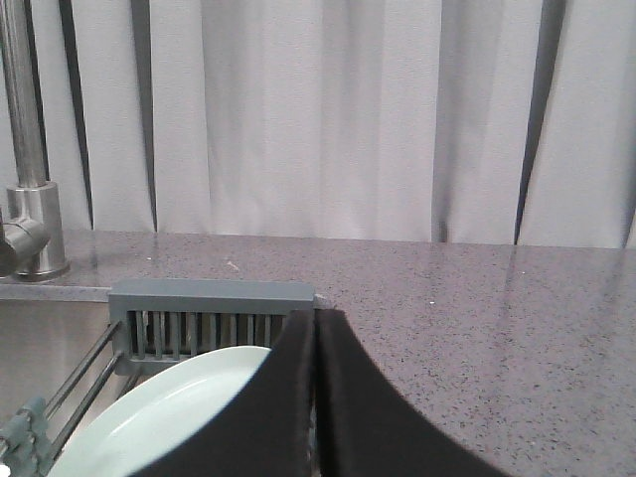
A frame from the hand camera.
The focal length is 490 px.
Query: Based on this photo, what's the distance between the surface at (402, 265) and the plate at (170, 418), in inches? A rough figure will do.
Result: 12
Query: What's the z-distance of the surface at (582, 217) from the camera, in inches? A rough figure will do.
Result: 25
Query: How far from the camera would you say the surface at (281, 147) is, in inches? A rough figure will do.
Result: 24
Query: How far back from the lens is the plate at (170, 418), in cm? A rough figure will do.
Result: 37
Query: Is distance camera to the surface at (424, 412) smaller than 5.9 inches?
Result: No.
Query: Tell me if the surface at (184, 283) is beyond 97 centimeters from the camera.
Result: No.
